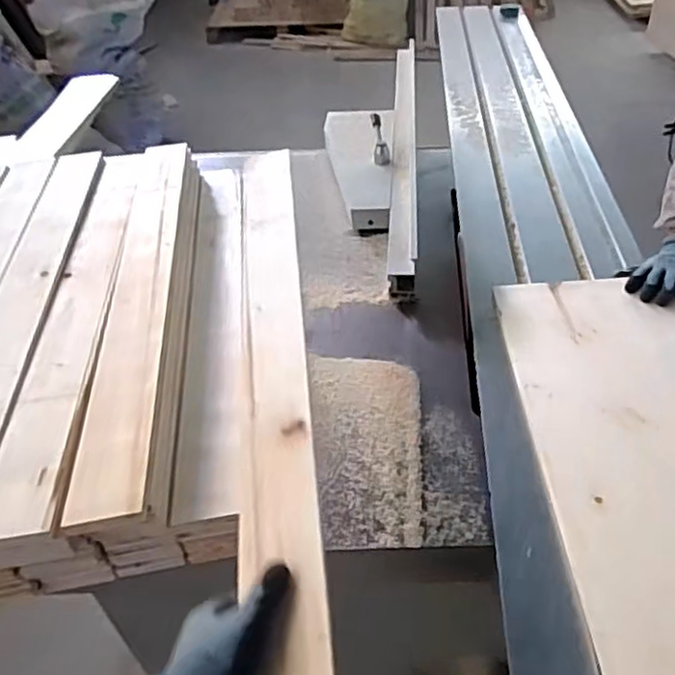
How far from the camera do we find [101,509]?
619mm

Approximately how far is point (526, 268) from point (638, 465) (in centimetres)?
41.3

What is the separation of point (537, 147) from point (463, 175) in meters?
0.21

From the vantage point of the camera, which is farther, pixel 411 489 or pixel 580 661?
pixel 411 489

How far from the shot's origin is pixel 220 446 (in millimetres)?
736

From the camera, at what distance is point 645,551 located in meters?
0.65

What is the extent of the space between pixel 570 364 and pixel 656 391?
115 millimetres

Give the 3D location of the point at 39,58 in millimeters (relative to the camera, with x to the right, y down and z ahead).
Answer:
(-967, -923, 2323)

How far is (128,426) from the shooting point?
0.69 meters

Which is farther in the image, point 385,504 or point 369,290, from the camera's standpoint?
point 369,290

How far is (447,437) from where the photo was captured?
31.70 inches

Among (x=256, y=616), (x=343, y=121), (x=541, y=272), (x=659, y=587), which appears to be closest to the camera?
(x=256, y=616)

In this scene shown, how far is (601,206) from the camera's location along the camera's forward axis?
3.857 ft

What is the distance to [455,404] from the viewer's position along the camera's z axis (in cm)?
84.5

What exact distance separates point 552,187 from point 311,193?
18.23 inches

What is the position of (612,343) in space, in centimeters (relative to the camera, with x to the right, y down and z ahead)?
(38.3, 0.8, 87.3)

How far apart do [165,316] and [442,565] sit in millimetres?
750

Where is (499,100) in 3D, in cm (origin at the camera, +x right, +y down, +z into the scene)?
(39.2, -56.7, 153.8)

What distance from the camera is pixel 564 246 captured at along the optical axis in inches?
42.66

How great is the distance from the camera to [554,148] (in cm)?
135.5

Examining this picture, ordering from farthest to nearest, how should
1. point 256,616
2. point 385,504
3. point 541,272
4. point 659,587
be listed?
1. point 541,272
2. point 385,504
3. point 659,587
4. point 256,616

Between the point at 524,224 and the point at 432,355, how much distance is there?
1.263ft

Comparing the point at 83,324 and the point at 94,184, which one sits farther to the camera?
the point at 94,184
